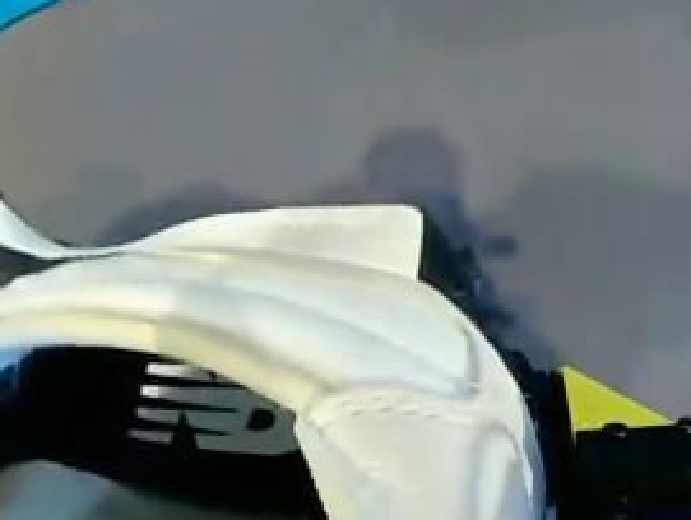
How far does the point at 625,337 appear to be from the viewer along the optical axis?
37.2cm

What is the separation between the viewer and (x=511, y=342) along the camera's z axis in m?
0.38

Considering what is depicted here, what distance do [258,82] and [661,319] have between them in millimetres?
365

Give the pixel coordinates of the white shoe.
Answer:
(195, 386)

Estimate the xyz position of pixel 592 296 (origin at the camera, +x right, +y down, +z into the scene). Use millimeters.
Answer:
(182, 32, 374)

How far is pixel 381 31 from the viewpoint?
0.39 metres

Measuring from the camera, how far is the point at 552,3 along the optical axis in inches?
14.32

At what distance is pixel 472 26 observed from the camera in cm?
37.5

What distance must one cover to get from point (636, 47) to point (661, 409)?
30.0 centimetres

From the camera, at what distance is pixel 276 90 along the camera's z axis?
400 mm

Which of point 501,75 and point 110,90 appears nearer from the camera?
point 501,75

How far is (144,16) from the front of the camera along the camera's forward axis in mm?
416

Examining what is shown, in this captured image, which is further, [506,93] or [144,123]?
[144,123]

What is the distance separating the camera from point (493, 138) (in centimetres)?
37.8

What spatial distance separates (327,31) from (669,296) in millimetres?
340

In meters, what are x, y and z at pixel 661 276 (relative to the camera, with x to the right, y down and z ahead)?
(0.239, 0.019, 0.365)

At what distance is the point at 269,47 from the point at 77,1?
8.48 inches
